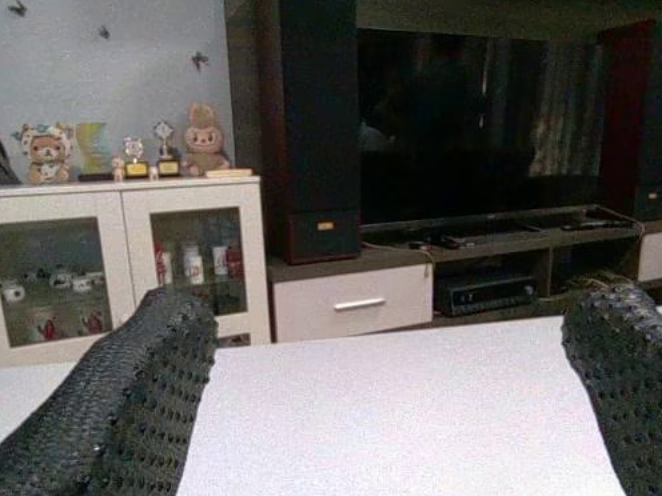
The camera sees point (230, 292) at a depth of 1.356 m.
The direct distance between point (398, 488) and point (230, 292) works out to 1.006 m.
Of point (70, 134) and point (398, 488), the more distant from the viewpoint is point (70, 134).
